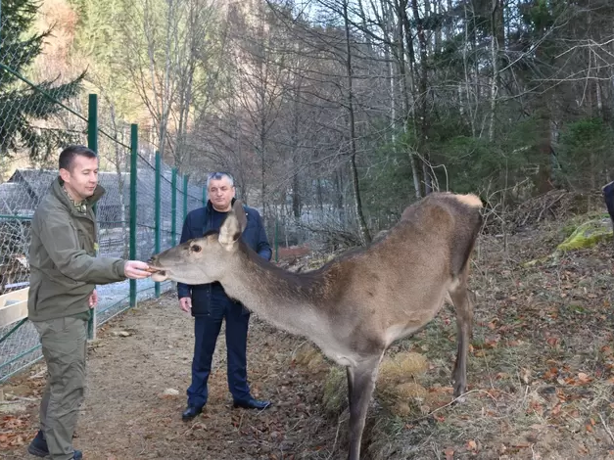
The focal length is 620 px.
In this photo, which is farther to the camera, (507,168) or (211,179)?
(507,168)

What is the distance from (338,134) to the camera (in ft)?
61.7

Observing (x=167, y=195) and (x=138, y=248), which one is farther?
(x=167, y=195)

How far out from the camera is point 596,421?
4778mm

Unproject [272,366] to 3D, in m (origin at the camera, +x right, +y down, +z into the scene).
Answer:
(-0.45, 1.81, 8.23)

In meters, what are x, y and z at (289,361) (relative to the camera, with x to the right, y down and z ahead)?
(-0.23, 1.76, 8.28)

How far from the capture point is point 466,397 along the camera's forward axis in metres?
5.55

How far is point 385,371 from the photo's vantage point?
20.2ft

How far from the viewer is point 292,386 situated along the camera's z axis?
7.29 metres

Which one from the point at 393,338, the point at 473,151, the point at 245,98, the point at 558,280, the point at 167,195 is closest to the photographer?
the point at 393,338

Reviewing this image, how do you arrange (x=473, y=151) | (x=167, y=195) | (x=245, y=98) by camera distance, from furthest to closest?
(x=245, y=98)
(x=167, y=195)
(x=473, y=151)

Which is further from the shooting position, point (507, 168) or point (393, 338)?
point (507, 168)

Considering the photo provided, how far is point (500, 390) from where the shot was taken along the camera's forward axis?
564 centimetres

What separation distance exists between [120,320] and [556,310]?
6.85 meters

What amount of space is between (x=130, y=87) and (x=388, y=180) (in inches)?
697

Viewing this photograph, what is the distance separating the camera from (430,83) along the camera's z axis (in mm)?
13135

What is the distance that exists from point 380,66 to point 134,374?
43.6 feet

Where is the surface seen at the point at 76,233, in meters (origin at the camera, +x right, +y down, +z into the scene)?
(-1.71, 0.03, 4.66)

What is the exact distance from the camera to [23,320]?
6405 millimetres

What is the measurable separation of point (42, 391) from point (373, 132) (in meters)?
8.92

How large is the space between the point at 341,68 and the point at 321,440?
13.6 m

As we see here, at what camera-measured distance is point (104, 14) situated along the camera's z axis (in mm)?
29951

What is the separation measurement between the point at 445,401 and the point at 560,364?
148cm
